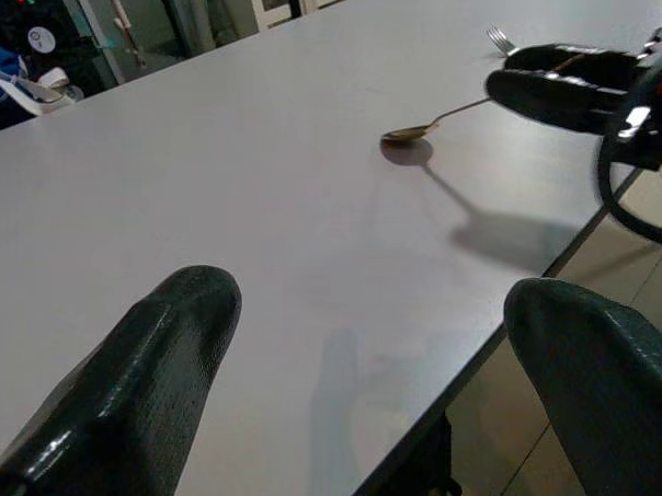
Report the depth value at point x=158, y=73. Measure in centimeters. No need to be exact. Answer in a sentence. From the viewpoint of this photo, point x=158, y=73 is 73 centimeters away.
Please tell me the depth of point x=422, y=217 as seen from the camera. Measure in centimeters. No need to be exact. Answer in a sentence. Point x=422, y=217 is at a depth of 29 centimeters.
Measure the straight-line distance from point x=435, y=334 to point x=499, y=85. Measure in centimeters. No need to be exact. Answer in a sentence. In the real scene, point x=435, y=334 and point x=499, y=85 are separated by 14 centimeters, point to point.
